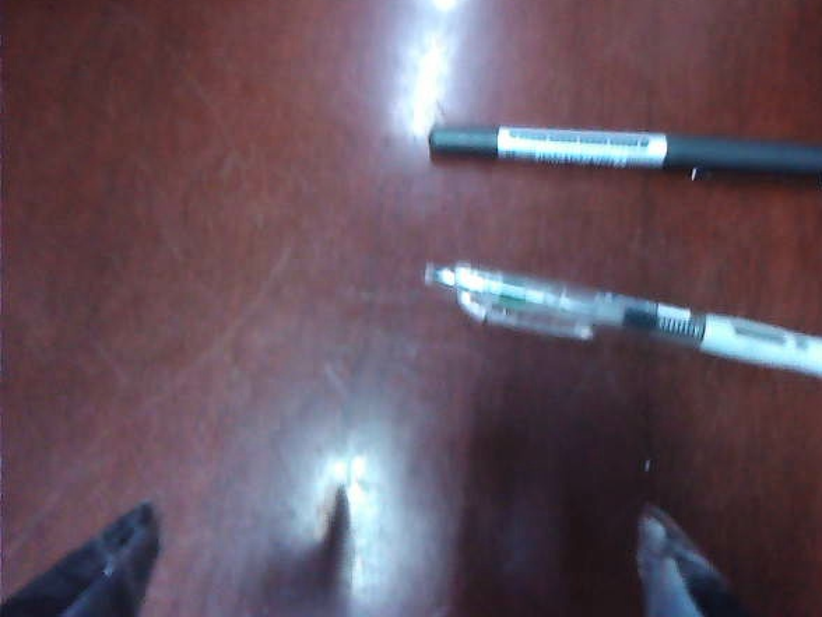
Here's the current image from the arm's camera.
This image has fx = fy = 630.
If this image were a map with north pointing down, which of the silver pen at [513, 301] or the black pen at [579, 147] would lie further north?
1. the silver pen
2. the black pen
1.
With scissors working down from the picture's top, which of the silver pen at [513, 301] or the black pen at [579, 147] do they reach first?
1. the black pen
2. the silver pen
1.
